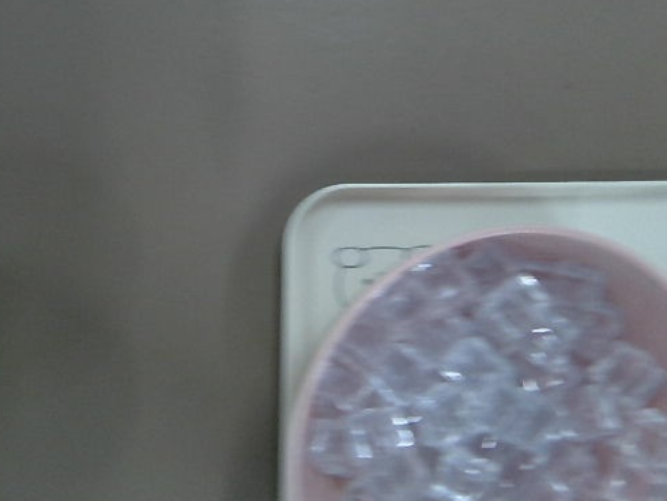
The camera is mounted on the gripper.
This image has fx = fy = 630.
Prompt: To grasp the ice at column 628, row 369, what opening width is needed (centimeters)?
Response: 2.9

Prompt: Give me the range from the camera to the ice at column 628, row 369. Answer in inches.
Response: 11.8

